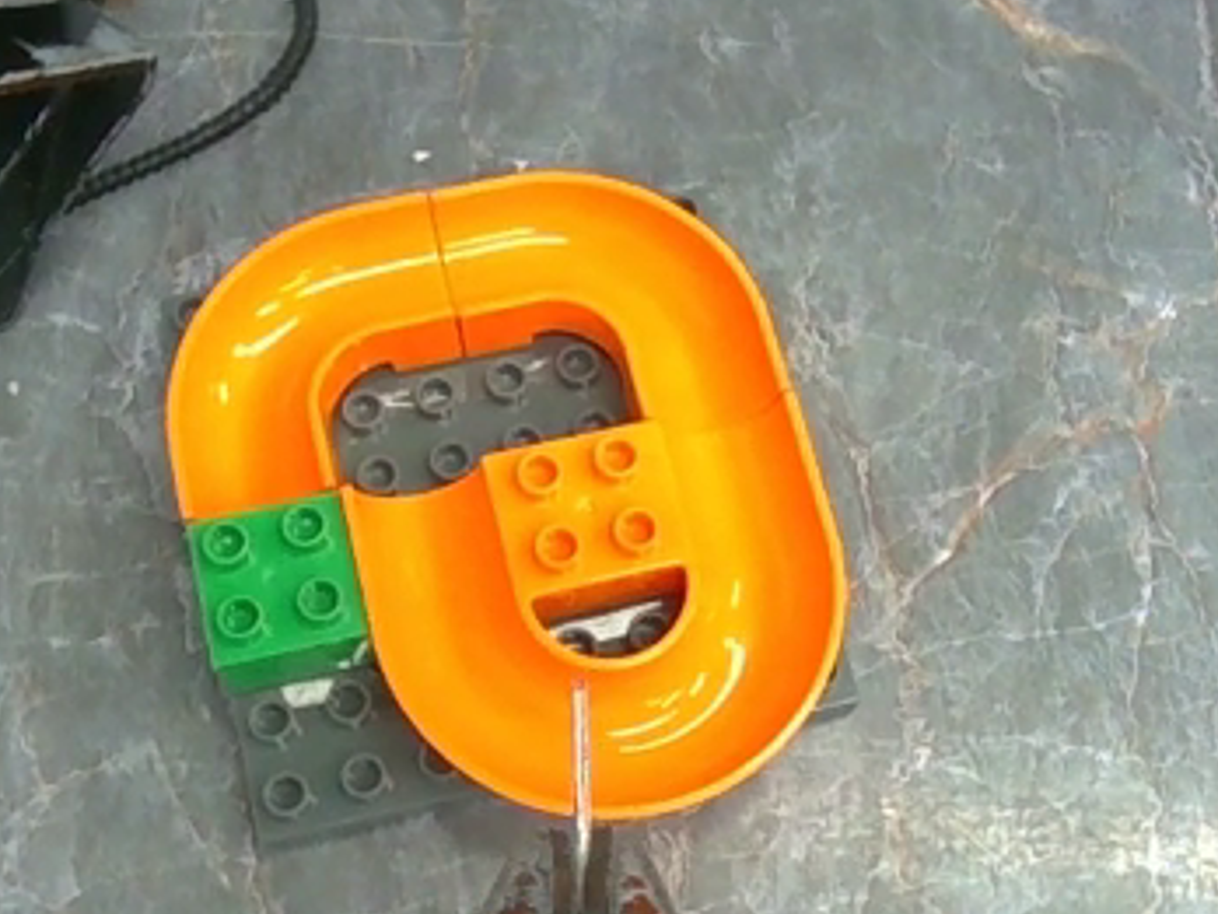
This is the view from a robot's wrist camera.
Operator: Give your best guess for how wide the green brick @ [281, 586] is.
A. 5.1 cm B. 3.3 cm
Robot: B
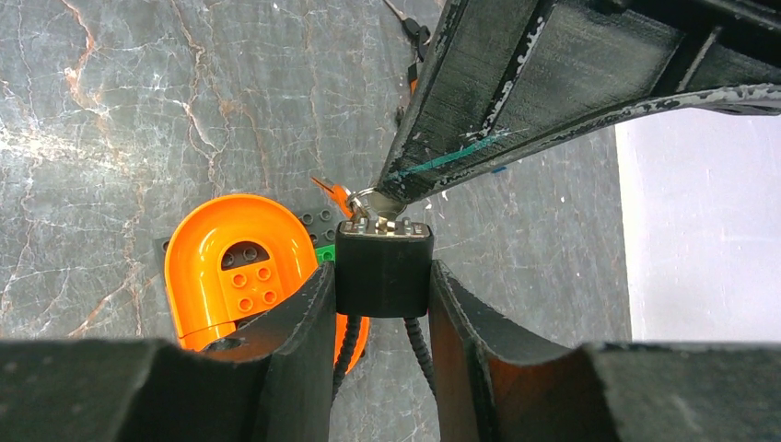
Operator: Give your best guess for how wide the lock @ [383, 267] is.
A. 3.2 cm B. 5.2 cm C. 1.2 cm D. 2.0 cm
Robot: A
